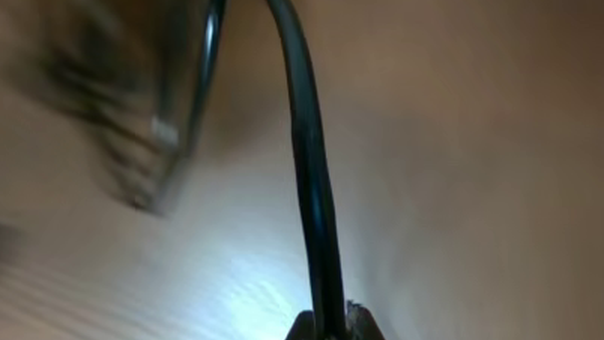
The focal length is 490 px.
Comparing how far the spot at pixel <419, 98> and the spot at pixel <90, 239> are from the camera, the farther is the spot at pixel <90, 239>.
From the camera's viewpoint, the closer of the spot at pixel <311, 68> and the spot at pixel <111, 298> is the spot at pixel <311, 68>.
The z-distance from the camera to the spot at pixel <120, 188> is 22.1 cm.
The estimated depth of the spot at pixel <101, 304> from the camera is 23.7 cm.
